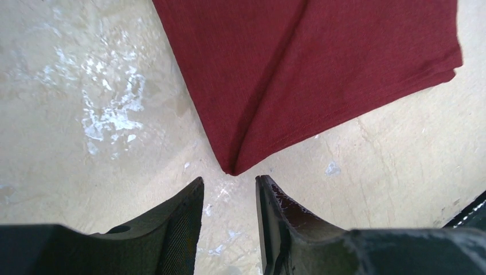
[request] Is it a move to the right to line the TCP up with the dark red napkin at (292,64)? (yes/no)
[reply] Yes
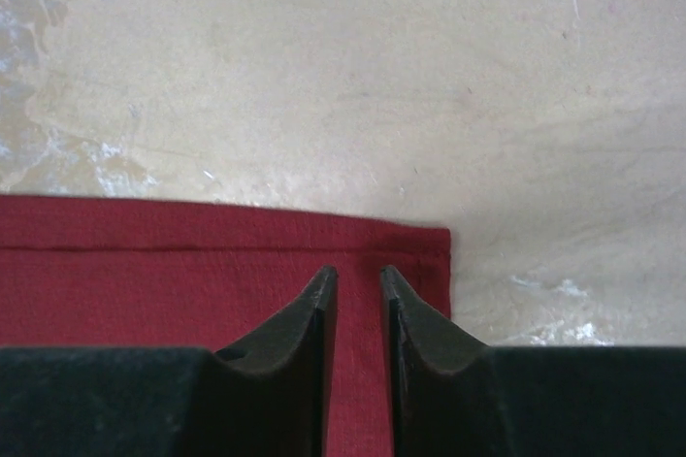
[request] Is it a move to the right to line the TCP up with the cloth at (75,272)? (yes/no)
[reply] No
